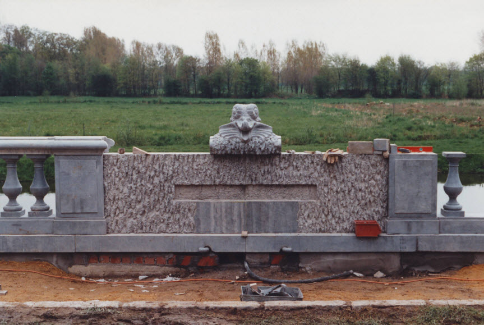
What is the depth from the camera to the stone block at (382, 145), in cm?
580.5
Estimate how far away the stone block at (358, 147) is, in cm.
590.6
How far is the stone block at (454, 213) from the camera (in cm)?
603.1
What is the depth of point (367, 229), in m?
5.89
